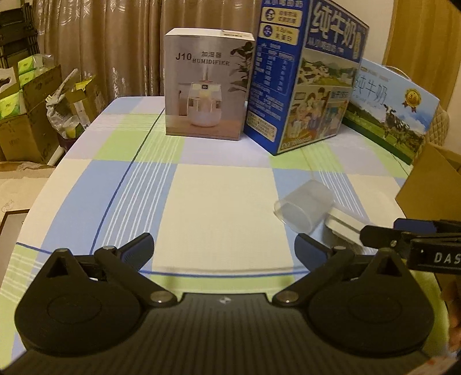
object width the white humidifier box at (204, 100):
54 mm
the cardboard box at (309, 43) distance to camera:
234 mm
